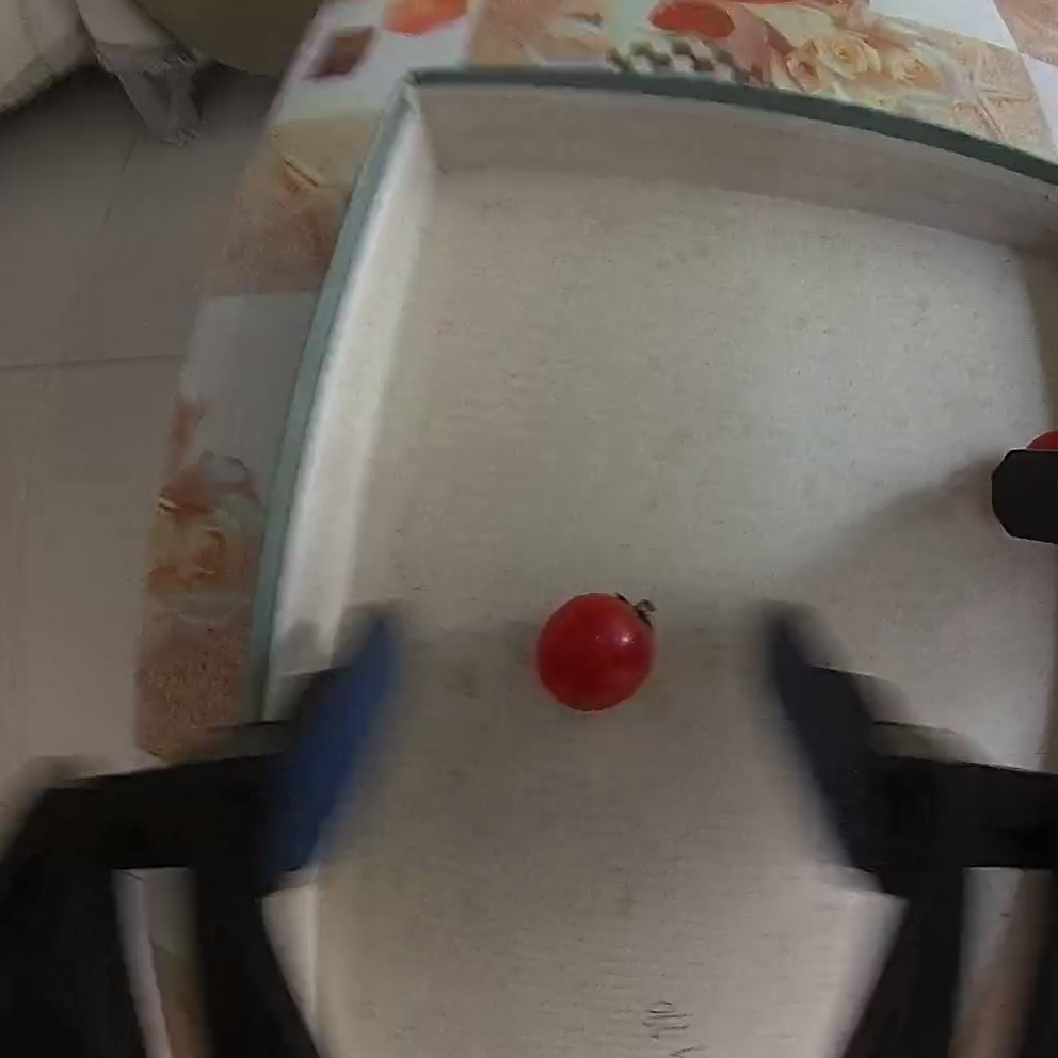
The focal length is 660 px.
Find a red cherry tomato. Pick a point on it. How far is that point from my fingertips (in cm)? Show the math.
Where the fingertips would meet: pixel (578, 612), depth ~ 13.1 cm
Red cherry tomato: pixel (596, 653), depth ~ 11.1 cm
Forward = object depth - fingertip depth = 11.1 - 13.1 = -2.0 cm
Right of the fingertips ~ 0.3 cm
Down from the fingertips ~ 0.2 cm
Distance = sqrt(forward**2 + right**2 + down**2) = sqrt((-2.0)**2 + 0.3**2 + 0.2**2) = 2.0 cm
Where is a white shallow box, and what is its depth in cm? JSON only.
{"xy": [404, 226], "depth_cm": 14.6}
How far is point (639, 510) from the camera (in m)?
0.139
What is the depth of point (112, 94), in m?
0.958
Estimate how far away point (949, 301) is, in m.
0.148
